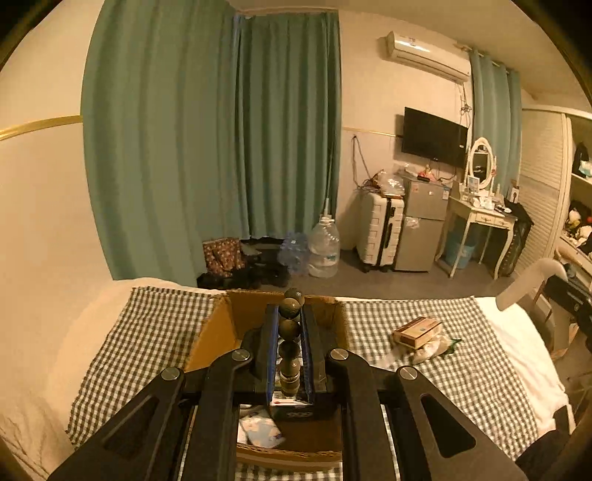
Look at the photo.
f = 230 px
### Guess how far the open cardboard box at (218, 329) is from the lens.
Depth: 0.376 m.

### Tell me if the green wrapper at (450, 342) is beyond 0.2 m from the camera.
Yes.

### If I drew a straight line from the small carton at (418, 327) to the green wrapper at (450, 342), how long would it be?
About 0.090 m.

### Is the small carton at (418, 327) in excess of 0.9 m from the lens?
No.

